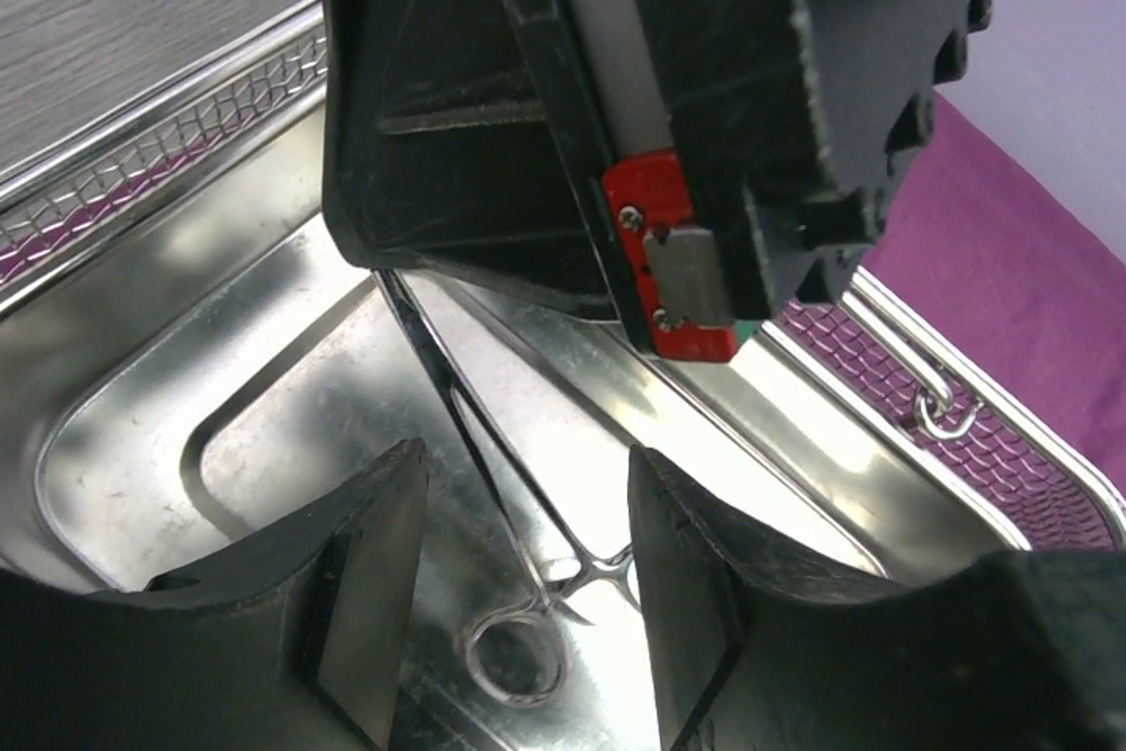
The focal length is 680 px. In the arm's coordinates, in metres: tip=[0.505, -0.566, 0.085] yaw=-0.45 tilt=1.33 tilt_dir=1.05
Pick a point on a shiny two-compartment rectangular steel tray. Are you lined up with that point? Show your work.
Shiny two-compartment rectangular steel tray: pixel (147, 360)
Spot straight below the gripper: (524, 460)
Offset right in the image ≈ -0.091 m
Offset up in the image ≈ 0.032 m
Image right, in the arm's axes = (cos(yaw), sin(yaw)) = (cos(-0.45), sin(-0.45)) = (0.900, -0.435)
Image up, in the arm's axes = (-sin(yaw), cos(yaw)) = (0.435, 0.900)
Move = offset right × image right + offset up × image up = -0.091 × (0.900, -0.435) + 0.032 × (0.435, 0.900) = (-0.068, 0.068) m
Goal = tip + move = (0.505, -0.566) + (-0.068, 0.068) = (0.437, -0.498) m
Length of the move = √((-0.068)² + 0.068²) = 0.096 m
Lined up (within 0.02 m)? 0.096 ≥ 0.02, so no
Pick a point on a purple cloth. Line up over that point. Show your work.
Purple cloth: pixel (1081, 335)
Spot straight below the gripper: (524, 460)
Offset right in the image ≈ 0.272 m
Offset up in the image ≈ 0.100 m
Image right, in the arm's axes = (cos(yaw), sin(yaw)) = (cos(-0.45), sin(-0.45)) = (0.900, -0.435)
Image up, in the arm's axes = (-sin(yaw), cos(yaw)) = (0.435, 0.900)
Move = offset right × image right + offset up × image up = 0.272 × (0.900, -0.435) + 0.100 × (0.435, 0.900) = (0.288, -0.028) m
Goal = tip + move = (0.505, -0.566) + (0.288, -0.028) = (0.793, -0.594) m
Length of the move = √(0.288² + (-0.028)²) = 0.289 m
Lined up already (within 0.02 m)? 0.289 ≥ 0.02, so no
